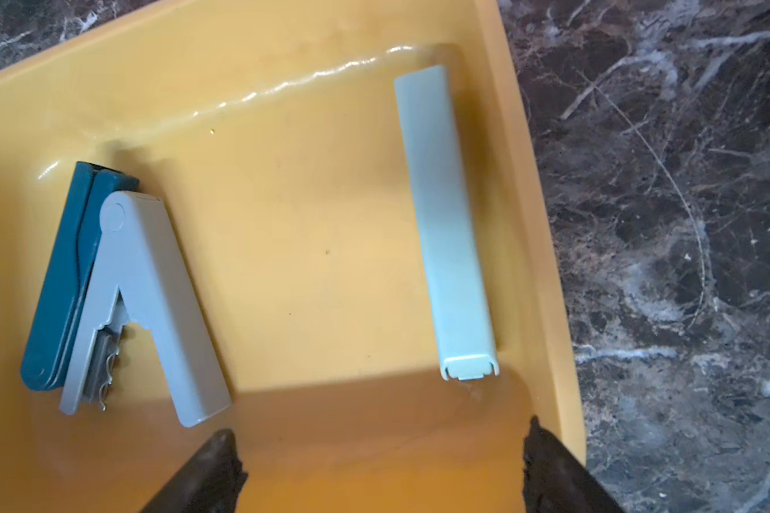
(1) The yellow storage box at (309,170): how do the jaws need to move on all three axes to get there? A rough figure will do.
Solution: left: 2 inches, up: 0 inches, forward: 7 inches
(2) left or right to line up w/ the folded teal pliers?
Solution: left
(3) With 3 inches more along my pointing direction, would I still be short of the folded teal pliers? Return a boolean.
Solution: true
